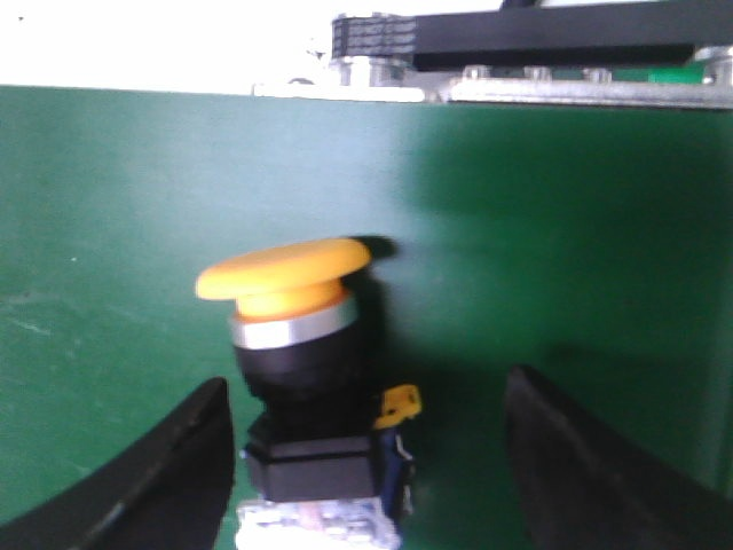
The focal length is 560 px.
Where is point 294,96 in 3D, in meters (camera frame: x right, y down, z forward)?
(-0.019, -0.041, 0.138)

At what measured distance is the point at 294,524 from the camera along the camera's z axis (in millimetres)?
121

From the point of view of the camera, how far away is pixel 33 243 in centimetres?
15.5

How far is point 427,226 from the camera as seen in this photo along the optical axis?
0.14 meters

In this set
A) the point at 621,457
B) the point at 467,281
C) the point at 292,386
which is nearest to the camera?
the point at 621,457

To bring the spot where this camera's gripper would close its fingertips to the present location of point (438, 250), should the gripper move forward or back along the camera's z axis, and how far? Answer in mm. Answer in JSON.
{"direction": "forward", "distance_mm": 18}

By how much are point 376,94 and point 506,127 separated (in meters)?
0.03

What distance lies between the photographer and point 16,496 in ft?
0.55

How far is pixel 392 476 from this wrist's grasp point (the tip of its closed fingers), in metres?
0.02

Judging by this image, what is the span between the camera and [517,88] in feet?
0.42

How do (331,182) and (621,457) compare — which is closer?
(621,457)

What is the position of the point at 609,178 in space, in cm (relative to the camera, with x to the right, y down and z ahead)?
(5.4, -1.9, 12.6)

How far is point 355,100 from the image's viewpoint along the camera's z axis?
135 mm

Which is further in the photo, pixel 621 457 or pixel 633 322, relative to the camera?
pixel 633 322

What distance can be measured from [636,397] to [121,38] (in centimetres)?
16.9

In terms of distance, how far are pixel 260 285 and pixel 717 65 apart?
10.6 centimetres

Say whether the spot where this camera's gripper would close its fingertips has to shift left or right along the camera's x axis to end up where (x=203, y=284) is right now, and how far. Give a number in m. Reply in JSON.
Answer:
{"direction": "left", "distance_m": 0.036}

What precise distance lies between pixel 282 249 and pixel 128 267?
1.90 inches

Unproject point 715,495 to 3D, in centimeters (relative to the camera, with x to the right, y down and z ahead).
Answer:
(4.3, 2.9, 7.1)

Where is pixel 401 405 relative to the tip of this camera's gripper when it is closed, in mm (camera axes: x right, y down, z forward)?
(6, 1, 11)

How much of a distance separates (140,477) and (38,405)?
10.6 centimetres

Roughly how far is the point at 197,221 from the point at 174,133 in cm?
2.3

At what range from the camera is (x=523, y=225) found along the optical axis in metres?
0.13

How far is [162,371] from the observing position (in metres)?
0.15

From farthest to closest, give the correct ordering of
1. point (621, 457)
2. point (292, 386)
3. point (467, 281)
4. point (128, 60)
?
point (128, 60)
point (467, 281)
point (292, 386)
point (621, 457)

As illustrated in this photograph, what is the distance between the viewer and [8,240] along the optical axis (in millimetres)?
156
